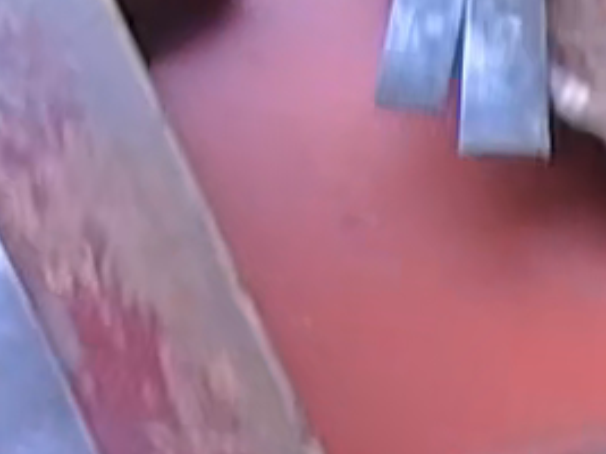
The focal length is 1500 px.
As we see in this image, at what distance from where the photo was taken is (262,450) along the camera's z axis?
356 mm

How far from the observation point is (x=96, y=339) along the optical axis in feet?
1.217

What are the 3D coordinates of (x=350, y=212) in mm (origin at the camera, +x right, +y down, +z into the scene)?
(14, -4, 450)

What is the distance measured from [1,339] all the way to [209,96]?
0.402 feet

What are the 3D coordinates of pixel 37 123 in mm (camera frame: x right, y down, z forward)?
(-66, -27, 396)

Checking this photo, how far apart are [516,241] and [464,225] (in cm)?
1.6

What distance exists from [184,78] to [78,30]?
0.072 m

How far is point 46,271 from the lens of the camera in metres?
0.379

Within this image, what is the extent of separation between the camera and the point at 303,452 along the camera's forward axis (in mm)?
355

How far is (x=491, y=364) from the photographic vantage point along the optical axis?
1.411ft

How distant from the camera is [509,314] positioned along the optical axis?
43.6 centimetres

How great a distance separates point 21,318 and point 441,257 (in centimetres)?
12.8

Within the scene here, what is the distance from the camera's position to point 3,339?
1.226 feet

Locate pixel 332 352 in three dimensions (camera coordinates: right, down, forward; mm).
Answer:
(9, 36, 432)

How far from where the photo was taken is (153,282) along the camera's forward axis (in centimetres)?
37.5

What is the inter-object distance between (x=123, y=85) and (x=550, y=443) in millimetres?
152

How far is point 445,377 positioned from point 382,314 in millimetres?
26

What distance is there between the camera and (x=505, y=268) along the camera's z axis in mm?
442
